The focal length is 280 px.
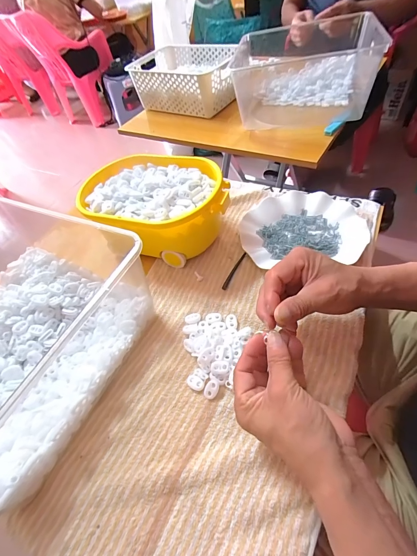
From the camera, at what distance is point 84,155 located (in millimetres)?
2056

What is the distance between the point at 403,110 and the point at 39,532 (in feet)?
6.777

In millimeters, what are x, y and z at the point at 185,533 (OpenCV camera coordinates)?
(-21, 239, 264)

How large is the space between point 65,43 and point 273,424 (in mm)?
2404

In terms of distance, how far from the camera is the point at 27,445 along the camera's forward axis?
29.7 cm

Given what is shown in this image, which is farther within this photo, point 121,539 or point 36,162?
point 36,162

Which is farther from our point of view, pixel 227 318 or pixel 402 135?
pixel 402 135

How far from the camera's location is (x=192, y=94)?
74.8 centimetres

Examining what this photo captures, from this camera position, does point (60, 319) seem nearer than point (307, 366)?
No

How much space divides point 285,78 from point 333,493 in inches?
37.25

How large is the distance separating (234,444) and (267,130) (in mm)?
658

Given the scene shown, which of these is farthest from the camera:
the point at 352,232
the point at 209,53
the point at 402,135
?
the point at 402,135

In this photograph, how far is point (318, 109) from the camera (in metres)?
0.712

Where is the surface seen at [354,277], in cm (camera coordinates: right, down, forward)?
(15.6, -0.1, 30.1)

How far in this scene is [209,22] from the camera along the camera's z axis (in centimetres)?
132.1

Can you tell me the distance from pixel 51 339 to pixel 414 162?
5.481 ft

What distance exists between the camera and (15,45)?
2041 millimetres

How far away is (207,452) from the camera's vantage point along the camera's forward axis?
30.0 cm

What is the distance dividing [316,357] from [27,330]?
15.19 inches

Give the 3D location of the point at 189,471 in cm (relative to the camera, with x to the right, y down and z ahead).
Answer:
(-2.0, 19.9, 28.9)

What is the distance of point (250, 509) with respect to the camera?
0.265 metres

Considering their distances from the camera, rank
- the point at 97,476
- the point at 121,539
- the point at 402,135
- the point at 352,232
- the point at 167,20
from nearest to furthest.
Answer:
1. the point at 121,539
2. the point at 97,476
3. the point at 352,232
4. the point at 167,20
5. the point at 402,135

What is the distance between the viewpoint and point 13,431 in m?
0.312
